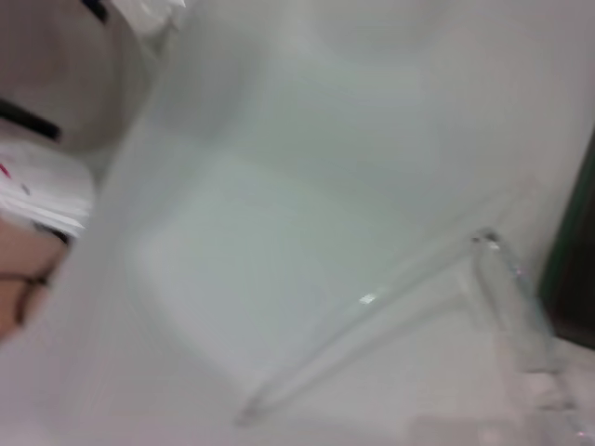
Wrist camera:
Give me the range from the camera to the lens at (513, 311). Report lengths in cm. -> Approximately 28.4 cm
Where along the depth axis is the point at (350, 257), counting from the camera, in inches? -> Approximately 11.4 in
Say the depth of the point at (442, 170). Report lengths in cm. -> Approximately 29.1 cm
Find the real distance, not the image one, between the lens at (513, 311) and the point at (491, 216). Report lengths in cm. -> Approximately 4.9 cm
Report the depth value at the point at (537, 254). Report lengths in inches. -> Approximately 11.2 in
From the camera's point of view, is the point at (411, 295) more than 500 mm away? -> No
